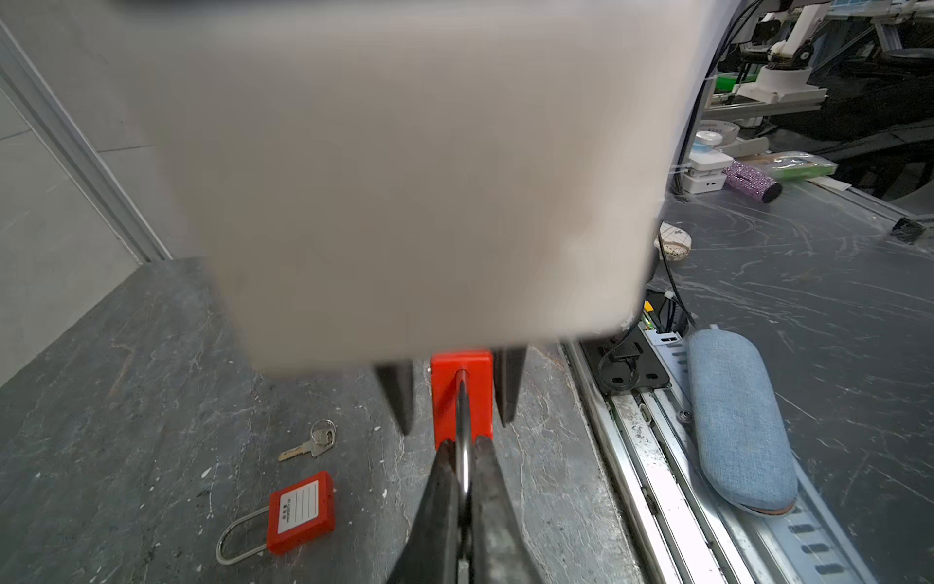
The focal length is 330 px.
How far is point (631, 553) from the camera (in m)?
0.241
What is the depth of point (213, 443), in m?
0.332
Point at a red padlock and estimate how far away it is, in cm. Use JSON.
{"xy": [461, 399], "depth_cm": 9.6}
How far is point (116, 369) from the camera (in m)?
0.422
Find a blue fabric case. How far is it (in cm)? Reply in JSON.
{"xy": [737, 419], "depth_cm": 26.7}
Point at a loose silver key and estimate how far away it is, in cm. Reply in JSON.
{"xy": [307, 444], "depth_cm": 32.2}
